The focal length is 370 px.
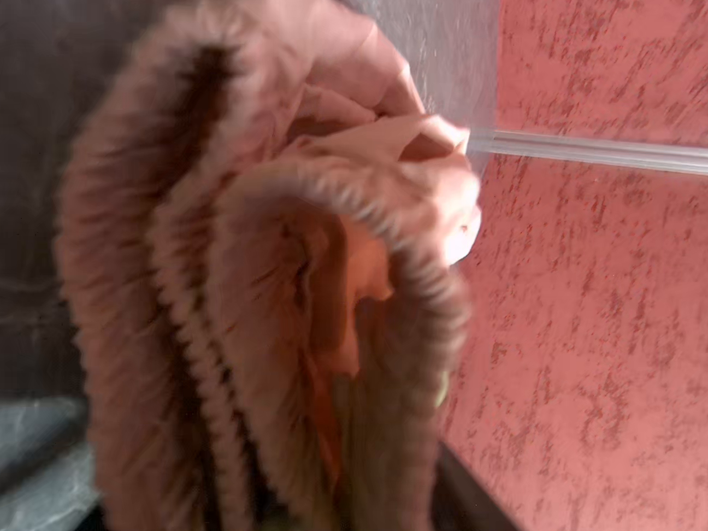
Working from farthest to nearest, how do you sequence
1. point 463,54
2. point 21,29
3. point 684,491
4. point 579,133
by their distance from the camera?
point 579,133 → point 684,491 → point 463,54 → point 21,29

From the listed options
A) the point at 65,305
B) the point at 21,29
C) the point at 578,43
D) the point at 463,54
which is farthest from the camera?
the point at 578,43

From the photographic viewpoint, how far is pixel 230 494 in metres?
0.069

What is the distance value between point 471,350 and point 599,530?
0.312 metres

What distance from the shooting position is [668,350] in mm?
732

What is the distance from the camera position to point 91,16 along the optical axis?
2.57 inches

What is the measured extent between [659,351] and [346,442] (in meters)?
0.841

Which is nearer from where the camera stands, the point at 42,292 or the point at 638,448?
the point at 42,292

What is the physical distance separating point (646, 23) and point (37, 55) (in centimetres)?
68.0

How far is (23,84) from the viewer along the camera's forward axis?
0.189 ft

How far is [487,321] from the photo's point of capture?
2.678ft

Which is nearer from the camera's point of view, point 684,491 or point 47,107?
point 47,107

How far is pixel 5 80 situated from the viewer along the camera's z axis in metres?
0.055

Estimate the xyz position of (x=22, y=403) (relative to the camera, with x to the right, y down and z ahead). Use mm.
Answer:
(-73, 29, 72)

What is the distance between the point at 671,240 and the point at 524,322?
10.87 inches

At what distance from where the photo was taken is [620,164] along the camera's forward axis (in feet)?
2.635

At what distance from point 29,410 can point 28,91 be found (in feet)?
0.211

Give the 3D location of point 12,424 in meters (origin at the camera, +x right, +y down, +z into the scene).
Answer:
(-0.074, 0.033, 0.071)

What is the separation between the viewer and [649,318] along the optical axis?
0.747 metres

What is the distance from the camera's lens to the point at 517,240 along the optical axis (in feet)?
2.726

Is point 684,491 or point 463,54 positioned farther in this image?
point 684,491

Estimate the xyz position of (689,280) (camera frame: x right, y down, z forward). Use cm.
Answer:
(56.5, 2.0, 74.4)

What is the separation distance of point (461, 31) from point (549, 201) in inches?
21.88
